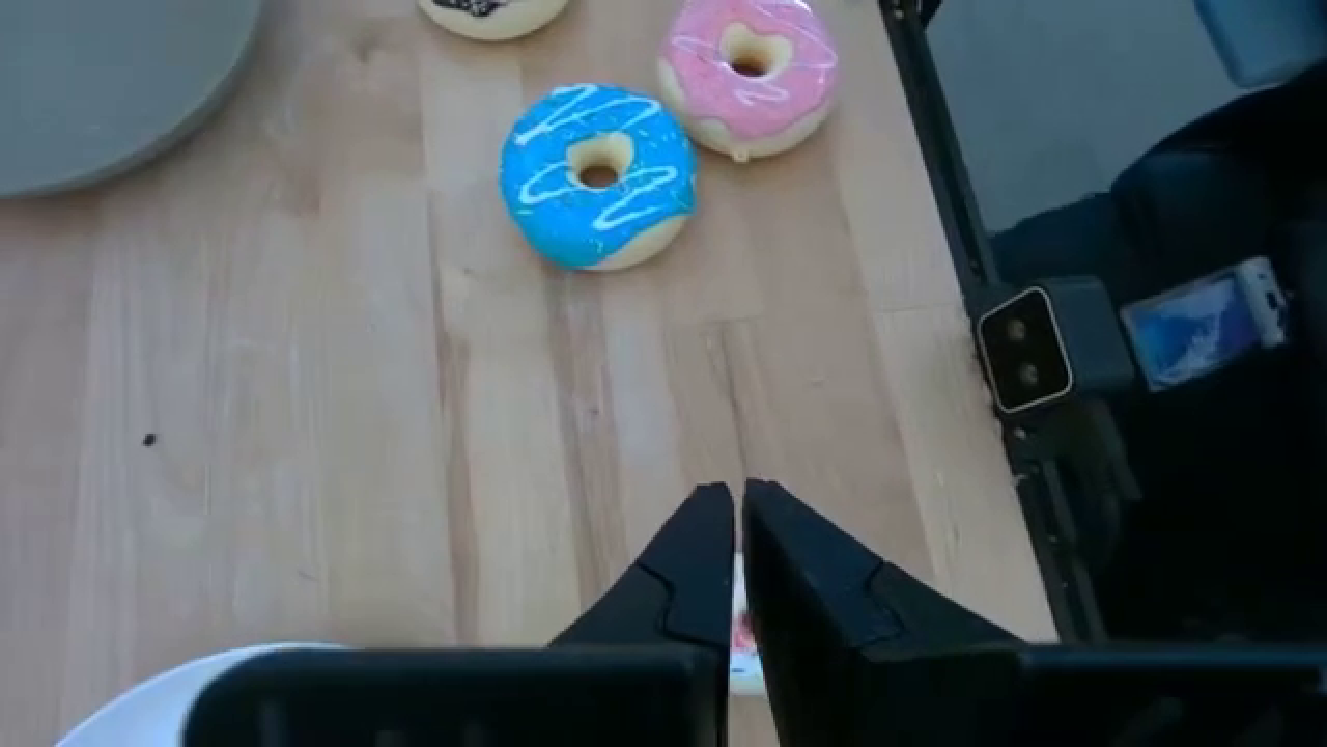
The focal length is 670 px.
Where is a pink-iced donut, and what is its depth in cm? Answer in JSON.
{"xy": [749, 61], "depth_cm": 30.9}
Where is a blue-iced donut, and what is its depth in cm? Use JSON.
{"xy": [596, 125], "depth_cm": 28.3}
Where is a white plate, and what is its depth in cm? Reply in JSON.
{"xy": [150, 712], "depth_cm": 22.7}
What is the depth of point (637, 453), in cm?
27.5
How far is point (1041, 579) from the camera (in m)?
0.270
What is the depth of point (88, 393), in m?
0.268
